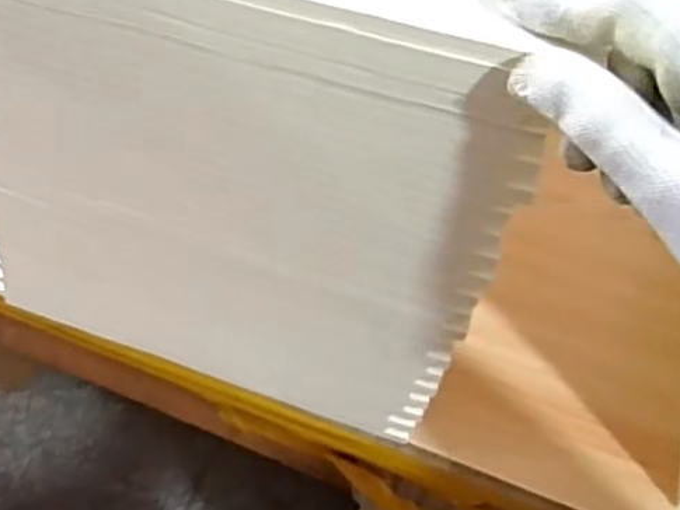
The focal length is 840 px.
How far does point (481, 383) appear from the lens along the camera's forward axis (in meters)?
0.528

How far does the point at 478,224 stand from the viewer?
1.149 feet

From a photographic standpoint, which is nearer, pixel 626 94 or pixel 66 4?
pixel 626 94

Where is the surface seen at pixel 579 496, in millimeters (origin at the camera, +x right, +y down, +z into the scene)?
(129, 130, 501)

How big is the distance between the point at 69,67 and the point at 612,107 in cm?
23.1

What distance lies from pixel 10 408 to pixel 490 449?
104.0 cm

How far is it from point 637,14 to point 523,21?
0.134 ft

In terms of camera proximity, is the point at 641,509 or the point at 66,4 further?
the point at 641,509

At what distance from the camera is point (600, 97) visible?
0.268 m

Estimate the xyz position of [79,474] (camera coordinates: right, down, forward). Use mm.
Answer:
(-398, 327, 1280)

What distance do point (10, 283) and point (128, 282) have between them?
0.275 feet

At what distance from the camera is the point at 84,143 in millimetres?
400

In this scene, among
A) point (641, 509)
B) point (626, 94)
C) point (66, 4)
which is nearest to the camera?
point (626, 94)

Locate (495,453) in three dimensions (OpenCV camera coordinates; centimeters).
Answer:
(8.6, 10.9, 50.7)

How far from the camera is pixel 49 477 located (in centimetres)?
127.1

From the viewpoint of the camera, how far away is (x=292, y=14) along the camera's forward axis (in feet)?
0.999

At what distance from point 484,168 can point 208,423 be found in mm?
457

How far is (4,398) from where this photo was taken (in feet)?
4.412

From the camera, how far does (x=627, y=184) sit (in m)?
0.268

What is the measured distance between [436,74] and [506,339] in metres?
0.280

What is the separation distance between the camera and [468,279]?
0.379 meters

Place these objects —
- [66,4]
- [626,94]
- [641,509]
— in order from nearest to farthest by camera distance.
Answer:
1. [626,94]
2. [66,4]
3. [641,509]

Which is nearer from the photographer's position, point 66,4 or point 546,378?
point 66,4
